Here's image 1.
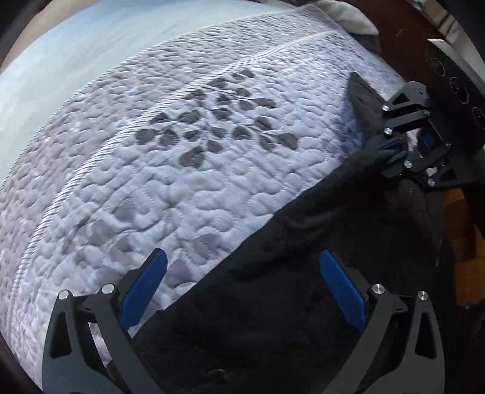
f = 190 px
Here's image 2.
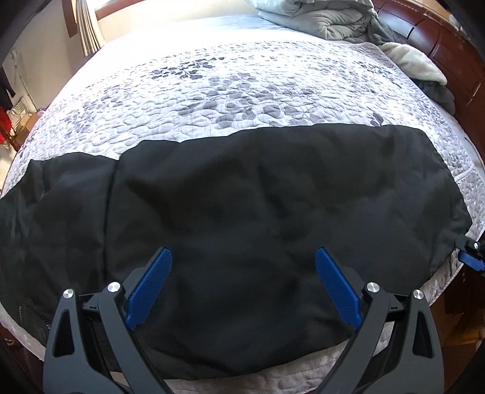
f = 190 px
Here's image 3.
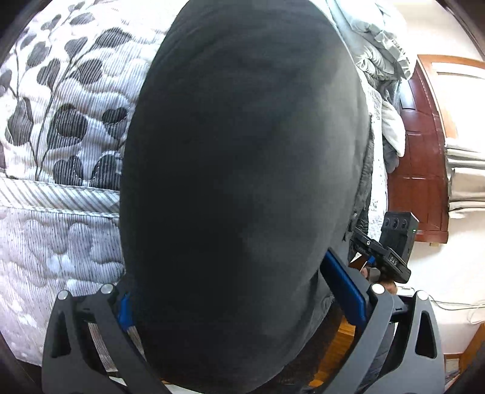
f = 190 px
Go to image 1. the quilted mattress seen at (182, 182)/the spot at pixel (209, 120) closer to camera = the quilted mattress seen at (182, 182)
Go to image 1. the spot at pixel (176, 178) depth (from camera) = 15 cm
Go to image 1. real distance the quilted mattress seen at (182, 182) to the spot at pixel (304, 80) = 25 cm
